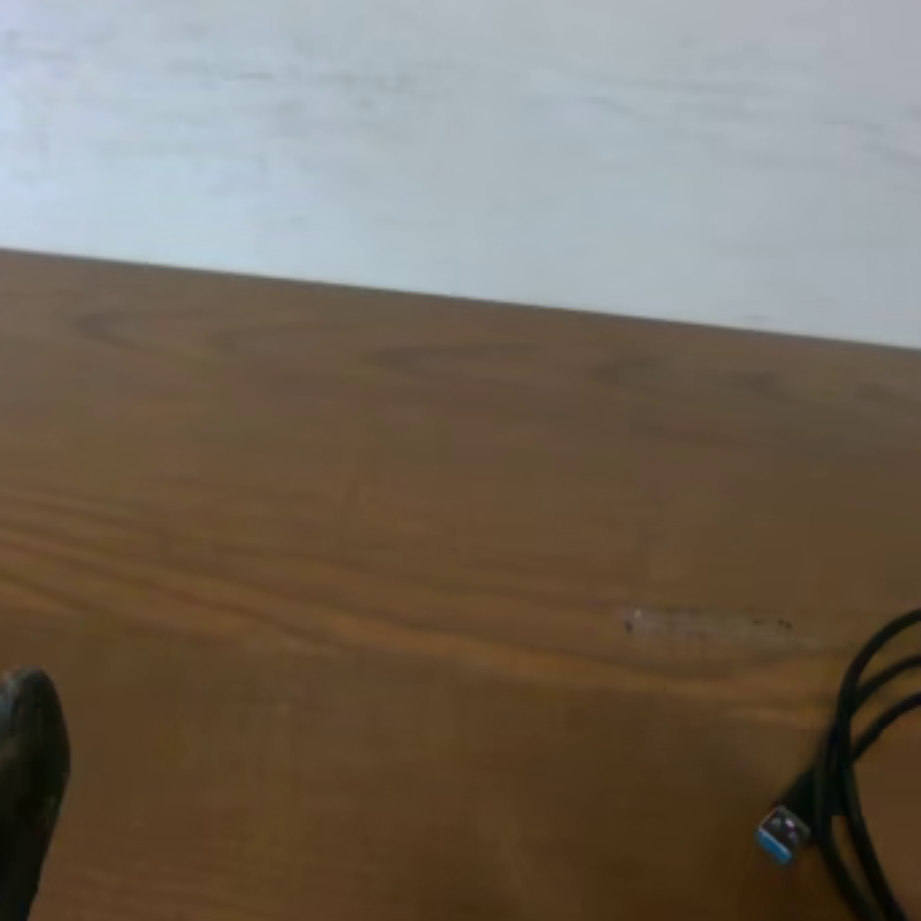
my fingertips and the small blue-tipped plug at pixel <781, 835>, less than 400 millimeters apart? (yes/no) yes
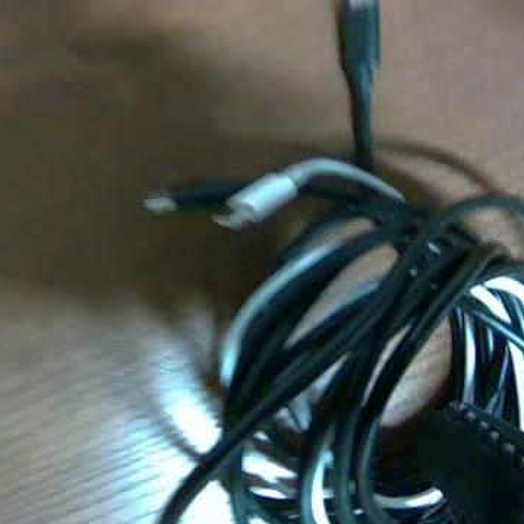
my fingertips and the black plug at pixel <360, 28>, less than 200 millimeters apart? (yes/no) yes
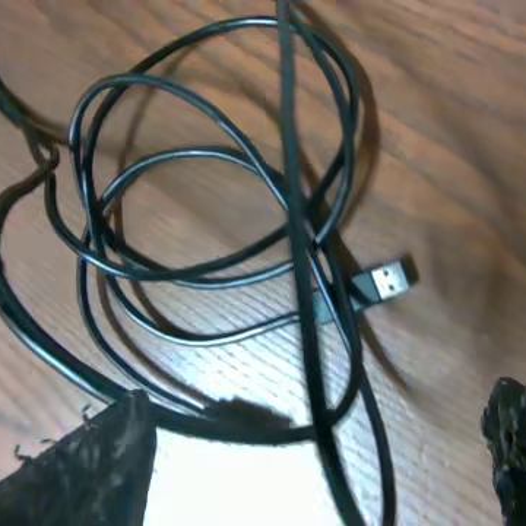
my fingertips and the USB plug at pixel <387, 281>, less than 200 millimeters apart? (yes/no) yes
